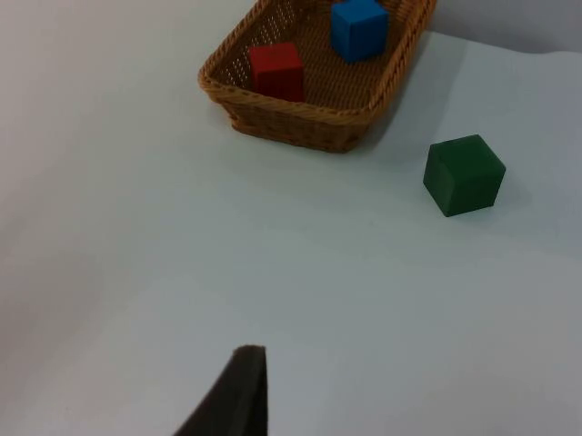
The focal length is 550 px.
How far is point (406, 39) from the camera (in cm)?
59.5
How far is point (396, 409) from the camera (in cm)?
39.8
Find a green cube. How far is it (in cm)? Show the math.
Pixel: (464, 173)
Opposite edges: (425, 184), (502, 165)
Size in the image = √((502 − 425)² + (184 − 165)²) = 79 px
Physical size ≈ 7.3 cm
Depth = focal length × physical size / size in the image = 550 × 7.3 / 79 = 50.8 cm
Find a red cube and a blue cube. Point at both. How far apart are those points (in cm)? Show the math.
Red cube: at (275, 64), depth ≈ 57.4 cm
Blue cube: at (358, 20), depth ≈ 62.6 cm
Difference in the image plane ≈ 11.2 cm
Depth difference = 62.6 − 57.4 = 5.2 cm
Total distance = √(difference in the image plane² + depth difference²) = √(11.2² + 5.2²) = 12.3 cm
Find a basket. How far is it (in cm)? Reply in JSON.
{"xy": [348, 95], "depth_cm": 62.1}
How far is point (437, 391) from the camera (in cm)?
40.6
